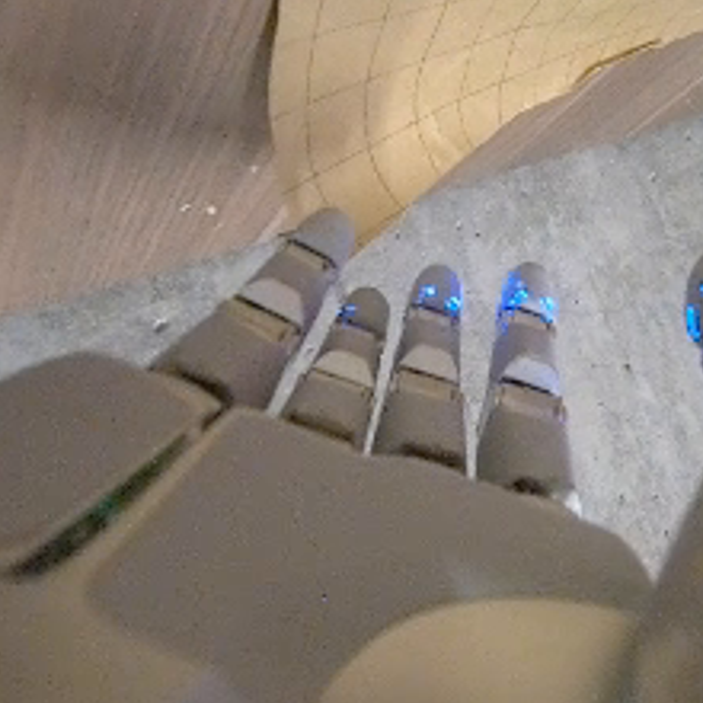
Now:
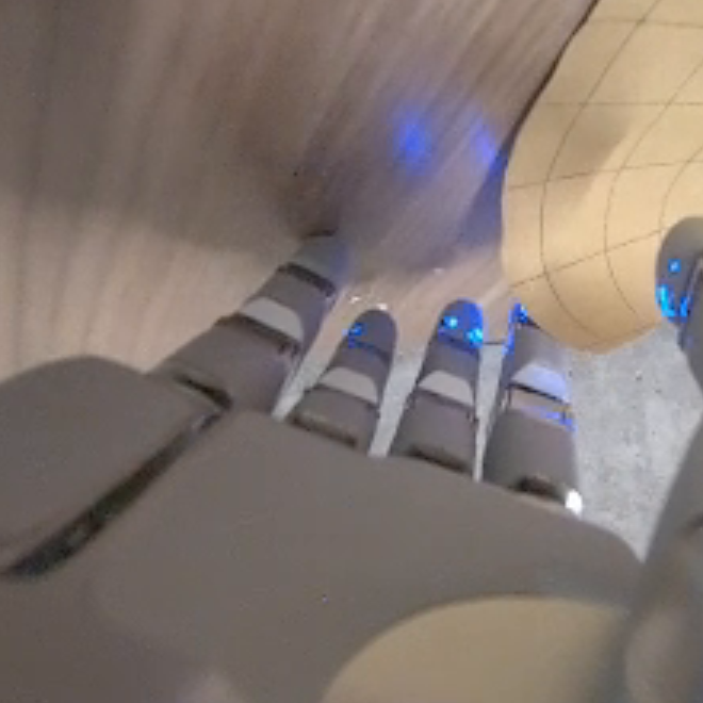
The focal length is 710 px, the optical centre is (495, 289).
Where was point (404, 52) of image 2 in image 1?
[175, 5]
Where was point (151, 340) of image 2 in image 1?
[5, 279]
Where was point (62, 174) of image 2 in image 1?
out of view
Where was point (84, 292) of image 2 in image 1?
out of view
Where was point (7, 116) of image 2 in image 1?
out of view
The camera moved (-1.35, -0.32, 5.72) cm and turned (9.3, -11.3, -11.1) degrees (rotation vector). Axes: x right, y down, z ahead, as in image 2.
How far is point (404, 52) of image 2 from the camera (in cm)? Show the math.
Same point in image 1: (175, 5)
Lens distortion: small, but non-square pixels can throw off triangulation
Depth ≈ 13.2 cm
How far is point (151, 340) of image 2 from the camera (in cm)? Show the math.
Same point in image 1: (5, 279)
Lens distortion: small
Without the rotation = (5, 279) rotated by (-9.3, 11.3, 11.1) degrees = (187, 317)
Shift in x = 187 − 151 = 36 px
Pixels from centre = 187 − 495 = -308 px
Depth = (focal length × move right − pixels from centre × move ahead) ÷ shift = (710 × (-1.35) − (-308) × 5.72) ÷ 36 = (-958.5 − (-1761.76)) ÷ 36 = 803.26 ÷ 36 = 22.3 cm
